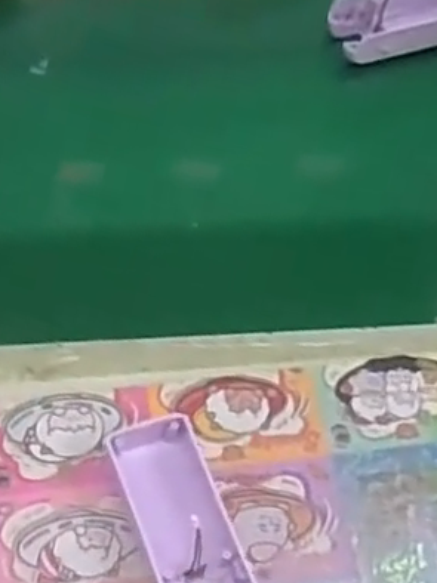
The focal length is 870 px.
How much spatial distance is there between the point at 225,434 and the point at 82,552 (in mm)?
99

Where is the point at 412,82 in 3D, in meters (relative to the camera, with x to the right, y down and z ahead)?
(0.129, -0.138, 0.635)

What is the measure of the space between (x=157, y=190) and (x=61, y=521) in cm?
23.3

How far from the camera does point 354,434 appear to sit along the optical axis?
0.467 m

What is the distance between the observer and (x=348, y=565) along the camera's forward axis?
42.8 centimetres

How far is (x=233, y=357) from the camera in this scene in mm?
485

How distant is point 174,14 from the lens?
643 mm

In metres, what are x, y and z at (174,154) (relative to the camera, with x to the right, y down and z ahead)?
(-0.030, -0.086, 0.581)

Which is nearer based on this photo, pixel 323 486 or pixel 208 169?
pixel 323 486

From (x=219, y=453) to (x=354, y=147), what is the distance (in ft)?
0.801

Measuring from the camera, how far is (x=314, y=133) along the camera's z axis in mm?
599

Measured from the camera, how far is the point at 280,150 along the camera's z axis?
0.590m

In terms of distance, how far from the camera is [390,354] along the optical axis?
496 millimetres

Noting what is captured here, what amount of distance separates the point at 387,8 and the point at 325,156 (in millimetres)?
131

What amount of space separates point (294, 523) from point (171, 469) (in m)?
0.069

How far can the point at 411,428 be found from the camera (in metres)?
0.471

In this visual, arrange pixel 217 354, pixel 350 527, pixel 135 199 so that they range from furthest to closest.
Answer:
pixel 135 199 > pixel 217 354 > pixel 350 527

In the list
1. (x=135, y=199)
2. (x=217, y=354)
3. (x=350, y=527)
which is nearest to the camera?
(x=350, y=527)

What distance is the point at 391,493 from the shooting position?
17.78 inches

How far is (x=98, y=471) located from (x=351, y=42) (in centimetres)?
36.0

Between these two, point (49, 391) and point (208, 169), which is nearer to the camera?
point (49, 391)

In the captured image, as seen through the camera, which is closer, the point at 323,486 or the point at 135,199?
the point at 323,486

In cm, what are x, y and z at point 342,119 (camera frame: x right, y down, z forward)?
(8.0, -11.0, 60.9)
